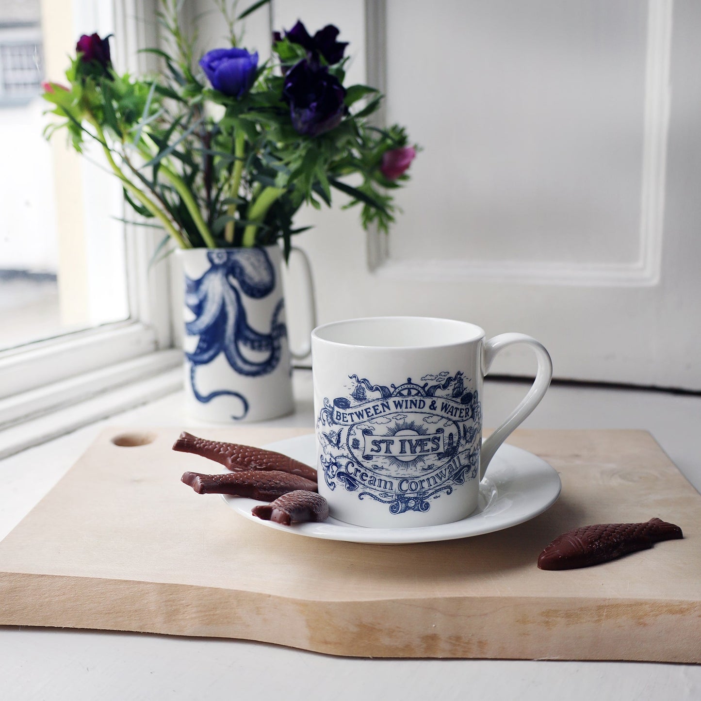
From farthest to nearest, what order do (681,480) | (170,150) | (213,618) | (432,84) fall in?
1. (432,84)
2. (170,150)
3. (681,480)
4. (213,618)

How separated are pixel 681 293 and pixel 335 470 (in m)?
0.53

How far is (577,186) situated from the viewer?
80 centimetres

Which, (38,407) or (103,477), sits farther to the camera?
(38,407)

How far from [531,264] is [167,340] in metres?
0.48

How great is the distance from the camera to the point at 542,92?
79cm

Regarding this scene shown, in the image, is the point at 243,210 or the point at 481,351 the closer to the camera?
the point at 481,351

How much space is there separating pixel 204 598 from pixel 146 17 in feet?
2.49

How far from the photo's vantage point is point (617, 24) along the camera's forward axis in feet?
2.47

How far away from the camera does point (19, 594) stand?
0.37 meters

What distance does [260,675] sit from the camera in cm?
34

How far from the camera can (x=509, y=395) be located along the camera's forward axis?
81cm

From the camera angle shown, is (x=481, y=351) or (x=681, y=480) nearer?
(x=481, y=351)

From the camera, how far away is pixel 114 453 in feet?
1.84

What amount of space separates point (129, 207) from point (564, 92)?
0.53m

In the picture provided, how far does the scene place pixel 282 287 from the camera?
0.73 m

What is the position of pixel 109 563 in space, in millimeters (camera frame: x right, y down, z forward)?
(-129, 115, 388)

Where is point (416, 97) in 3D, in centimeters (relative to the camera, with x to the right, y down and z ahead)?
(8, -30, 84)

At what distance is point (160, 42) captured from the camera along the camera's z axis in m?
0.90

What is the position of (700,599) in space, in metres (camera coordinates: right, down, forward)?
(0.16, 0.12, 0.34)

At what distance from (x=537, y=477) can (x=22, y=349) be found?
1.85 ft

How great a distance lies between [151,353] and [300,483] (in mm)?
550

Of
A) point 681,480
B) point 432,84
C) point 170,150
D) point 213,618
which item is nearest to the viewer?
point 213,618
